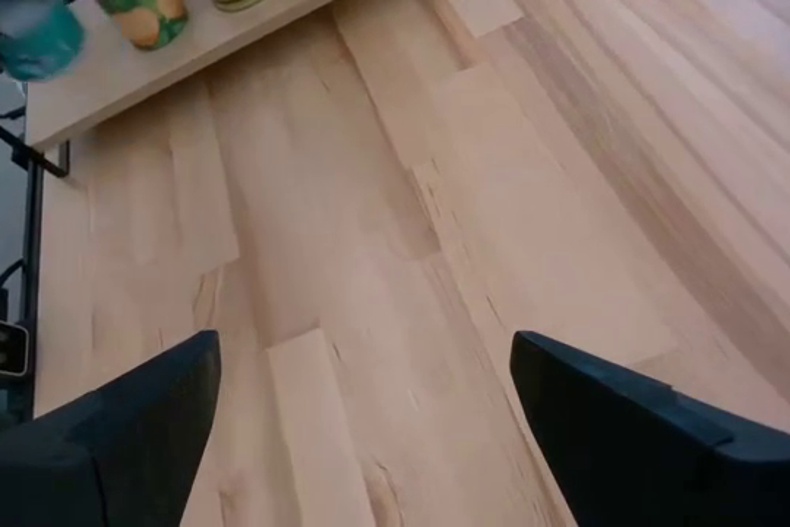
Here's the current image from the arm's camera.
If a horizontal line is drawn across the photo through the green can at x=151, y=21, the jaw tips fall below it.
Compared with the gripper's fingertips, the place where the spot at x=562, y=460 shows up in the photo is lower.
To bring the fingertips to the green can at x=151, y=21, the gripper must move 16.7 cm left, 11.3 cm up and 37.1 cm forward.
